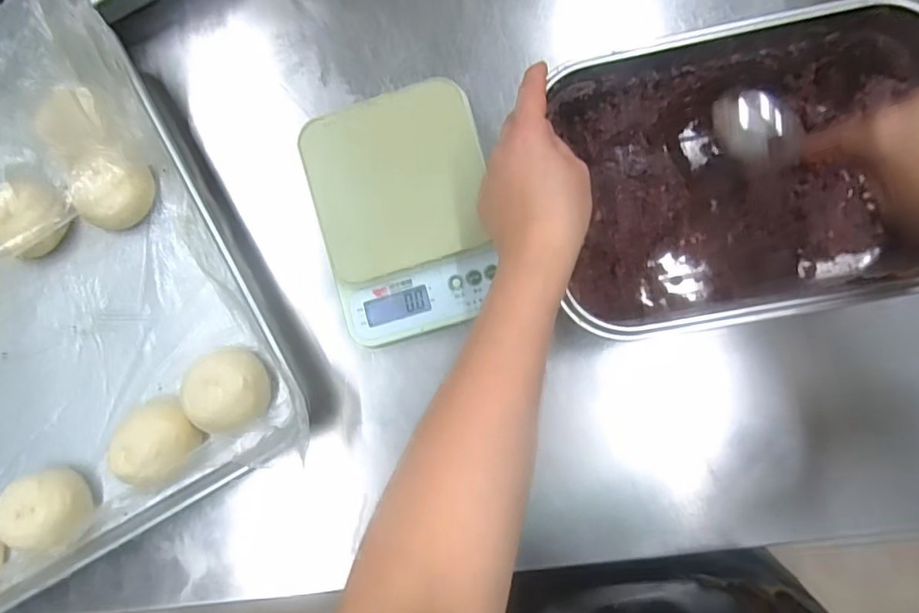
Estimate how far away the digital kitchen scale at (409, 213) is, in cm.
46.4
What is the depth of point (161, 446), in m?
0.438
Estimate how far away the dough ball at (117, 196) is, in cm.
47.6
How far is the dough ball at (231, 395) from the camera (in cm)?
45.8
